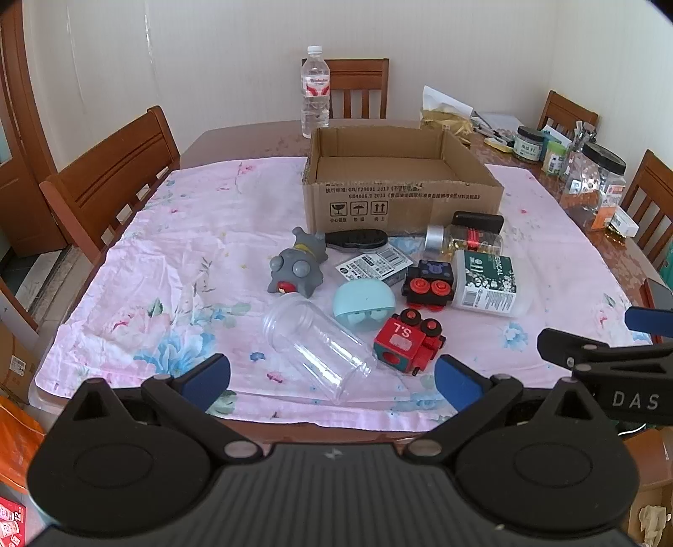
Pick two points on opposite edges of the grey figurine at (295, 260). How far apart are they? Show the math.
Real span: about 4.8 cm
Opposite edges: (272, 258), (319, 264)
Apparent span = sqrt((319 - 272)^2 + (264 - 258)^2) = 47 px
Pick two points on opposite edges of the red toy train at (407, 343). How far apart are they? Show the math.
Real span: about 4.9 cm
Opposite edges: (394, 367), (422, 319)
Apparent span = sqrt((422 - 394)^2 + (367 - 319)^2) = 56 px
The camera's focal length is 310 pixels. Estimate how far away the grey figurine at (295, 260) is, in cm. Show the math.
Depth = focal length * real span / apparent span = 310 * 4.8 / 47 = 31.7 cm
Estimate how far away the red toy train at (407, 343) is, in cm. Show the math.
Depth = focal length * real span / apparent span = 310 * 4.9 / 56 = 27.1 cm
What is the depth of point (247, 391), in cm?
24.6
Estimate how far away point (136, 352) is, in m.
0.267
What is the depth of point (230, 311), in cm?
30.9
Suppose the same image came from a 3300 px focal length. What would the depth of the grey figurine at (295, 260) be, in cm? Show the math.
Depth = focal length * real span / apparent span = 3300 * 4.8 / 47 = 337.0 cm
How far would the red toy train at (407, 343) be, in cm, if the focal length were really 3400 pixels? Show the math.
Depth = focal length * real span / apparent span = 3400 * 4.9 / 56 = 297.5 cm
